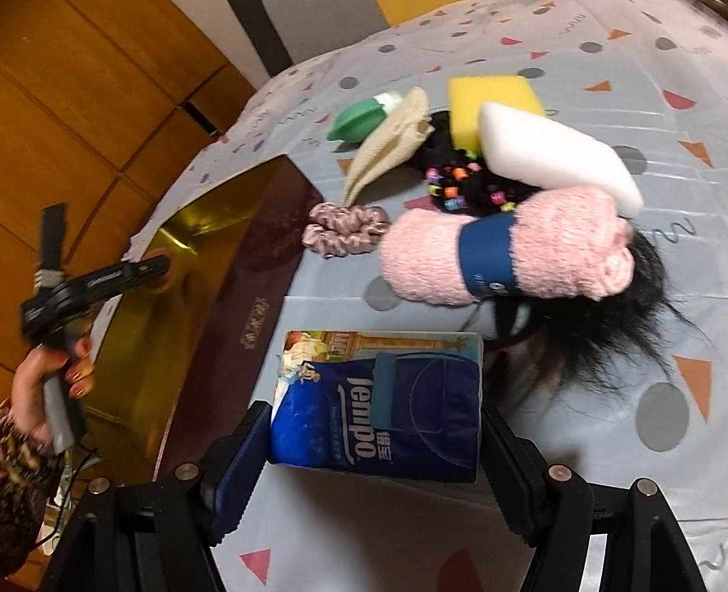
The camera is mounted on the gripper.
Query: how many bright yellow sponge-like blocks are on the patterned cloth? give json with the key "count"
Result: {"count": 1}
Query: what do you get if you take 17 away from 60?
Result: 60 minus 17 is 43.
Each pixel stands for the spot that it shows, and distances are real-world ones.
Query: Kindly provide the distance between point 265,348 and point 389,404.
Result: Approximately 142 mm
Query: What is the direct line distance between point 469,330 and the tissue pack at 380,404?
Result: Approximately 82 mm
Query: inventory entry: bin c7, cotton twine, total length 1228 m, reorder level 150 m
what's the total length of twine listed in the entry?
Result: 1228 m
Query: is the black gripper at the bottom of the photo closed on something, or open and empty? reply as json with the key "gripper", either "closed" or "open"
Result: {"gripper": "closed"}
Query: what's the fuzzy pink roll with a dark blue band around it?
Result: it looks like a rolled-up pink towel.
